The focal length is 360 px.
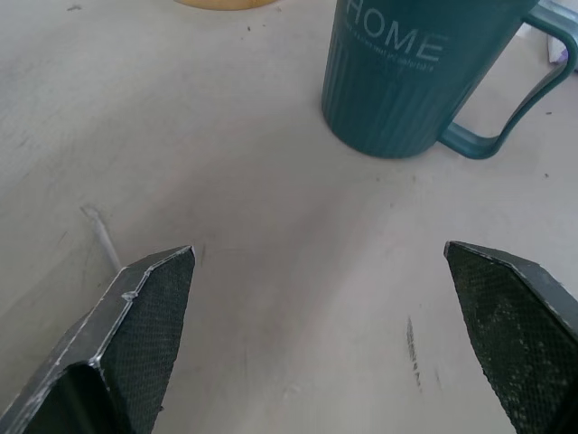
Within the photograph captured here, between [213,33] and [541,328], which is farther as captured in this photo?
[213,33]

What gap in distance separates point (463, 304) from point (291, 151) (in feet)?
0.392

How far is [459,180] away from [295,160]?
0.086 meters

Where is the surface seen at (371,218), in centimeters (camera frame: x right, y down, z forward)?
(4.2, 0.1, 17.3)

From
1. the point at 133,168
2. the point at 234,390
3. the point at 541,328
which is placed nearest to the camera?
the point at 541,328

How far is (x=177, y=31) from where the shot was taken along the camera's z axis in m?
0.223

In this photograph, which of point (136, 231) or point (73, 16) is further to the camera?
point (73, 16)

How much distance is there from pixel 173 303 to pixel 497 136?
19.1 cm

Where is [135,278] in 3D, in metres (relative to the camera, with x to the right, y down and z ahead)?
(-0.030, 0.012, 0.072)

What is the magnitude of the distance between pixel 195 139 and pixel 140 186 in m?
0.037

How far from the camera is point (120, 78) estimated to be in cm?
20.1

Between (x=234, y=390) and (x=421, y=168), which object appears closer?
(x=234, y=390)

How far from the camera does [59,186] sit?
16.8 cm

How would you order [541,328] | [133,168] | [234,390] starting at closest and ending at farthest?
1. [541,328]
2. [234,390]
3. [133,168]

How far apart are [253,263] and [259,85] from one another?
10.8cm

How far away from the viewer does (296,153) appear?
0.615 ft

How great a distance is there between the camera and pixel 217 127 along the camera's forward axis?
0.190 m

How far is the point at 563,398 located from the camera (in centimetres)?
6.0

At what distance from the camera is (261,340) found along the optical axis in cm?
14.3

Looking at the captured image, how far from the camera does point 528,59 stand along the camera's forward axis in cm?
22.4

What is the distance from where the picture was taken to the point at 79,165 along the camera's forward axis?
174mm

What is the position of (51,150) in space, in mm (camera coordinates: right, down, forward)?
(-117, -33, 176)

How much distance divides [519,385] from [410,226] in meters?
0.108
